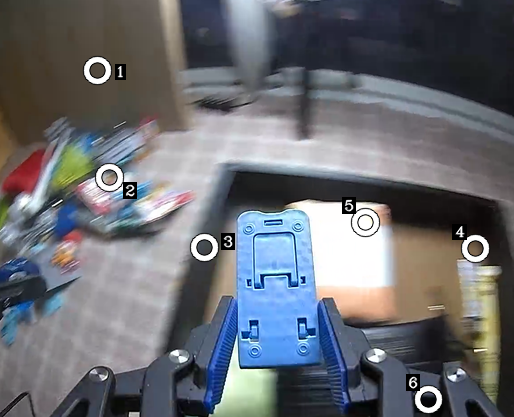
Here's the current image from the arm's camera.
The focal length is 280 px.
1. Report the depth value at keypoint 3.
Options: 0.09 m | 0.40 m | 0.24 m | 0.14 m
0.24 m
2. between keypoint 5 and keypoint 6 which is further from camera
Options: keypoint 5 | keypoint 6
keypoint 5
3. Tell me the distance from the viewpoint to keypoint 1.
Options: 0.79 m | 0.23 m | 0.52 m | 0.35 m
0.35 m
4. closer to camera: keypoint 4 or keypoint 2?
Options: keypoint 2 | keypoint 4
keypoint 4
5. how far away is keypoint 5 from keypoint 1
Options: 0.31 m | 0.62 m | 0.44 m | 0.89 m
0.44 m
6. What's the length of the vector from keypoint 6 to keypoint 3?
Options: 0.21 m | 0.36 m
0.21 m
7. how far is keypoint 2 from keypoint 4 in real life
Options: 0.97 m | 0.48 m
0.48 m
